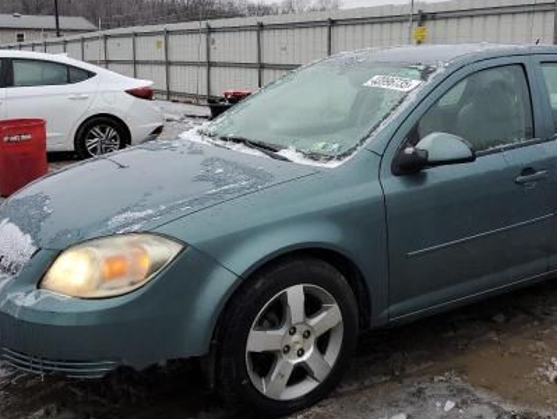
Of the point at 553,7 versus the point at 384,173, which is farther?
the point at 553,7

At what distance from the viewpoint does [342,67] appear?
4.27 metres

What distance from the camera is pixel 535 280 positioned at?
3970 mm

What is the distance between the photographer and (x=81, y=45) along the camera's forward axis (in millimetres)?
29835

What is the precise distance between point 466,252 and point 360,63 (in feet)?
4.21

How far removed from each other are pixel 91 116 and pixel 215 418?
24.1 ft

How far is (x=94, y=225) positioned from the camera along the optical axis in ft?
9.87

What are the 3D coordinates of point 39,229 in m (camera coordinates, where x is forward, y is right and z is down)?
(3.16, -0.99, 0.08)

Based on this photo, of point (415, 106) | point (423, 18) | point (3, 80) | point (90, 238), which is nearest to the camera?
point (90, 238)

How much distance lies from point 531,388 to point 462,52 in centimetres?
179

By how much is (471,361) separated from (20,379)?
2.22 m

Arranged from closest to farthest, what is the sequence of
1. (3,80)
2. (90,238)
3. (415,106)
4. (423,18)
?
(90,238) → (415,106) → (3,80) → (423,18)

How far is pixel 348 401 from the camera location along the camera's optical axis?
332 cm

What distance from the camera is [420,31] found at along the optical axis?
12.5 meters

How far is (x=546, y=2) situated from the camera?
10.5 m

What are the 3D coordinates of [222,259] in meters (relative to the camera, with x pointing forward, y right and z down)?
(2.90, -0.22, 0.19)

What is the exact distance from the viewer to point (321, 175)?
3258 millimetres

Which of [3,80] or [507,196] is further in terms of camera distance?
[3,80]

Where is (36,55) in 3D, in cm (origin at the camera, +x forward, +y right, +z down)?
(966, -307, -197)

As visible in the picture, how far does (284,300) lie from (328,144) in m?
0.87

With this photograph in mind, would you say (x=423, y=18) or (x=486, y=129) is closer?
(x=486, y=129)

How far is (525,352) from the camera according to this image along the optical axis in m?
3.80

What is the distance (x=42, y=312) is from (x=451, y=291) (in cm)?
190
